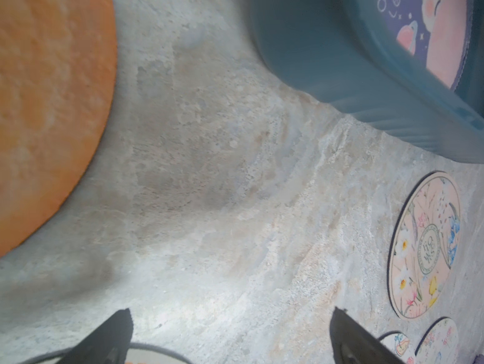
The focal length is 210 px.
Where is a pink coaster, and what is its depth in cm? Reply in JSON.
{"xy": [428, 227], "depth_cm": 25.7}
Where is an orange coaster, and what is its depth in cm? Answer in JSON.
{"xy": [28, 55], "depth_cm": 8.1}
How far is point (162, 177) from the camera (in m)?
0.113
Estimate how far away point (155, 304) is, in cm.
11.9
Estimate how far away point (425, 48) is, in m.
0.185
